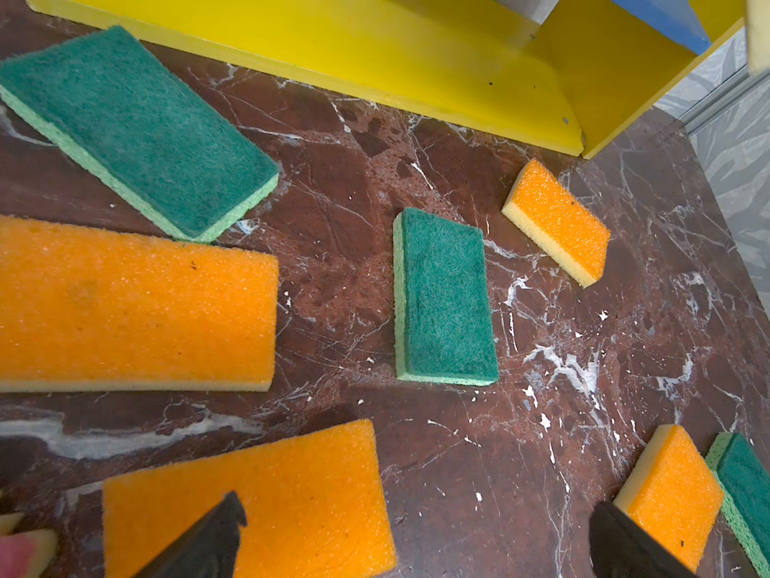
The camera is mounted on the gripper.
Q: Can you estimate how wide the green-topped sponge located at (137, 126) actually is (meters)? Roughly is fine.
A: 0.07 meters.
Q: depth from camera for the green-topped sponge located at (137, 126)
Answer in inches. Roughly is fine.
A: 8 inches.
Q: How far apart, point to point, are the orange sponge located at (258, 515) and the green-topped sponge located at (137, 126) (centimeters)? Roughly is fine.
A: 20 centimeters.
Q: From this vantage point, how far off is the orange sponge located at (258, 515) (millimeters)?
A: 162 millimeters.
